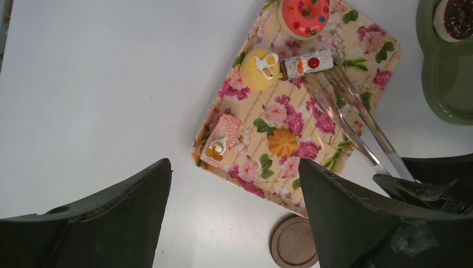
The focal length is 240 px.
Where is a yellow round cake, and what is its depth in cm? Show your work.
Position in the image: (260, 72)
Endpoints: (255, 49), (263, 89)
Size in the image = √((263 - 255)² + (89 - 49)²) = 41 px
True size ≈ 5.2 cm
Distance from the camera = focal length × true size / size in the image = 240 × 5.2 / 41 = 30.4 cm
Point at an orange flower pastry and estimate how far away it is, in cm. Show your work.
Position in the image: (283, 145)
Endpoints: (280, 129), (285, 156)
Size in the image = √((285 - 280)² + (156 - 129)²) = 27 px
True size ≈ 3.8 cm
Distance from the camera = focal length × true size / size in the image = 240 × 3.8 / 27 = 33.8 cm
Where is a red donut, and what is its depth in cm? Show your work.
Position in the image: (304, 14)
Endpoints: (279, 20), (327, 20)
Size in the image = 327 - 279 = 48 px
True size ≈ 6.2 cm
Distance from the camera = focal length × true size / size in the image = 240 × 6.2 / 48 = 31.0 cm
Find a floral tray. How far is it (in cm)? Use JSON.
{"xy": [281, 107], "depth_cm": 34.0}
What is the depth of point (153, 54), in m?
0.310
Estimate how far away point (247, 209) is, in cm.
34.8
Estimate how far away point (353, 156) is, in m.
0.370
